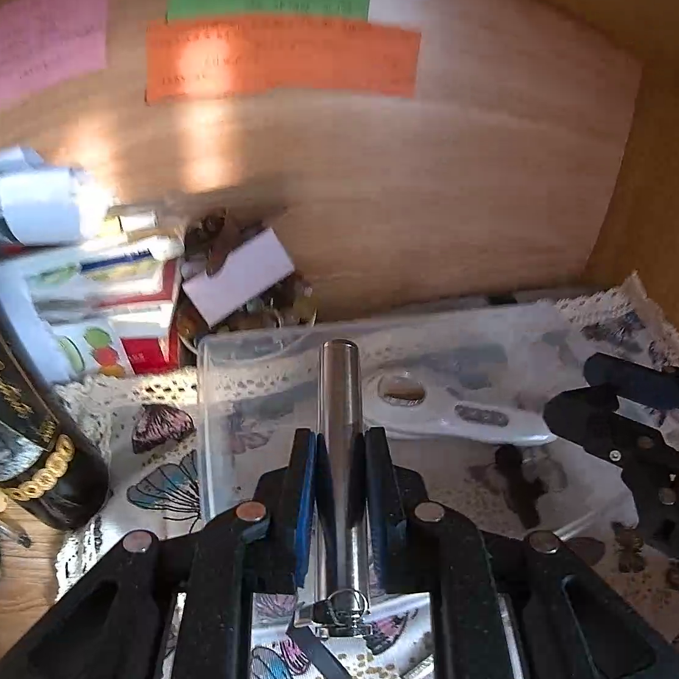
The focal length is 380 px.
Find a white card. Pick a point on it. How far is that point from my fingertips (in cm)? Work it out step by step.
Where the fingertips would meet: at (342, 443), depth ≈ 13.1 cm
White card: at (258, 264), depth ≈ 23.9 cm
Forward = object depth - fingertip depth = 23.9 - 13.1 = 10.8 cm
Right of the fingertips ≈ -5.5 cm
Down from the fingertips ≈ -8.9 cm
Straight-line distance = sqrt(forward^2 + right^2 + down^2) = sqrt(10.8^2 + (-5.5)^2 + (-8.9)^2) = 15.0 cm
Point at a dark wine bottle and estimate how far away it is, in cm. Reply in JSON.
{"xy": [55, 459], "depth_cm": 15.2}
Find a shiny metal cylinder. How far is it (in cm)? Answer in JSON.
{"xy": [340, 495], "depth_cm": 10.9}
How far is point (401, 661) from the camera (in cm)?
13.9
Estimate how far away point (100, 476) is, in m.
0.20
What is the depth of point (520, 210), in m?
0.36
